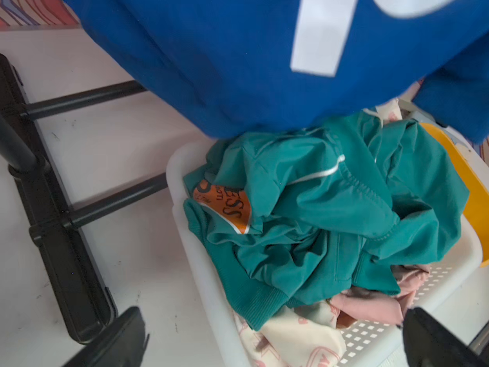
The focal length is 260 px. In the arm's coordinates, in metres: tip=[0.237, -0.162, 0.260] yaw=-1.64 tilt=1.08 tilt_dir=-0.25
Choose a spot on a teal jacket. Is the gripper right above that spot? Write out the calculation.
Teal jacket: at (314, 207)
Going straight down, the gripper lands at: (213, 341)
Offset right in the image ≈ 0.062 m
Offset up in the image ≈ 0.088 m
Image right, in the arm's axes = (cos(yaw), sin(yaw)) = (cos(-1.64), sin(-1.64)) = (-0.069, -0.998)
Image up, in the arm's axes = (-sin(yaw), cos(yaw)) = (0.998, -0.069)
Move = offset right × image right + offset up × image up = 0.062 × (-0.069, -0.998) + 0.088 × (0.998, -0.069) = (0.084, -0.068) m
Target = tip + move = (0.237, -0.162) + (0.084, -0.068) = (0.321, -0.230) m
Distance to move = √(0.084² + (-0.068)²) = 0.108 m
Lined up (within 0.02 m)? 0.108 ≥ 0.02, so no
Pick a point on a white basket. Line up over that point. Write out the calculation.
White basket: at (374, 339)
Going straight down, the gripper lands at: (213, 341)
Offset right in the image ≈ 0.153 m
Offset up in the image ≈ 0.004 m
Image right, in the arm's axes = (cos(yaw), sin(yaw)) = (cos(-1.64), sin(-1.64)) = (-0.069, -0.998)
Image up, in the arm's axes = (-sin(yaw), cos(yaw)) = (0.998, -0.069)
Move = offset right × image right + offset up × image up = 0.153 × (-0.069, -0.998) + 0.004 × (0.998, -0.069) = (-0.007, -0.153) m
Target = tip + move = (0.237, -0.162) + (-0.007, -0.153) = (0.230, -0.315) m
Distance to move = √((-0.007)² + (-0.153)²) = 0.153 m
Already lined up (within 0.02 m)? 0.153 ≥ 0.02, so no
